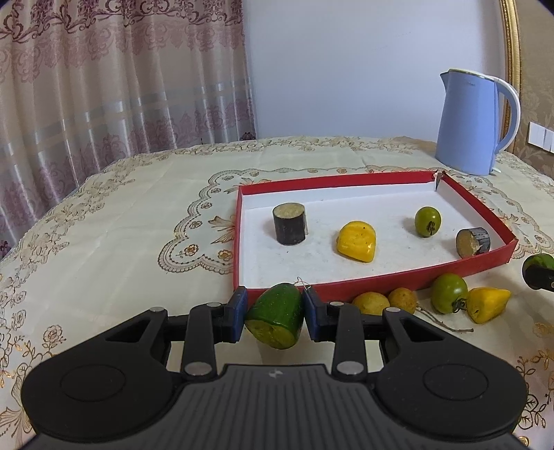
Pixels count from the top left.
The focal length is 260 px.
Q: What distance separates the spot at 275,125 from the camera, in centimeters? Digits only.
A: 131.4
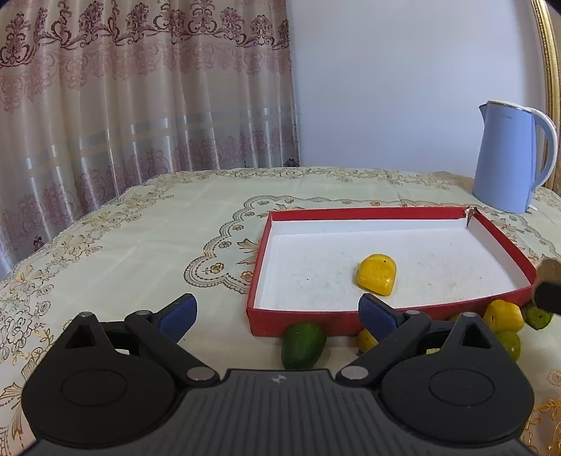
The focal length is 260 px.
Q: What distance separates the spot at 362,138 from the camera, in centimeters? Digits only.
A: 119.9
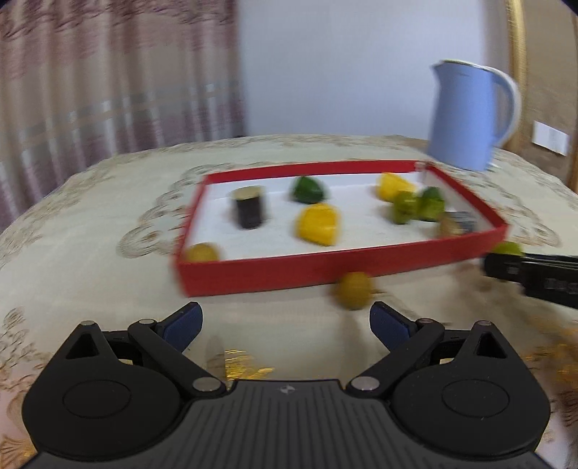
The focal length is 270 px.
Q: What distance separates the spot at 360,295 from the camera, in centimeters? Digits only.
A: 17.5
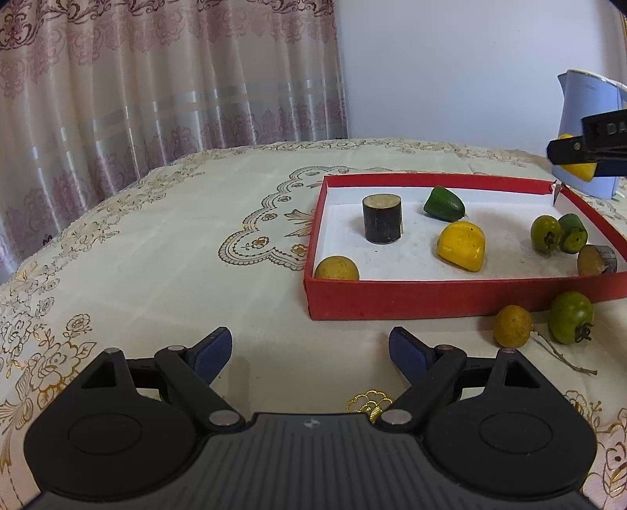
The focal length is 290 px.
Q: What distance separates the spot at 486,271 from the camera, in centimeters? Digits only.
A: 20.4
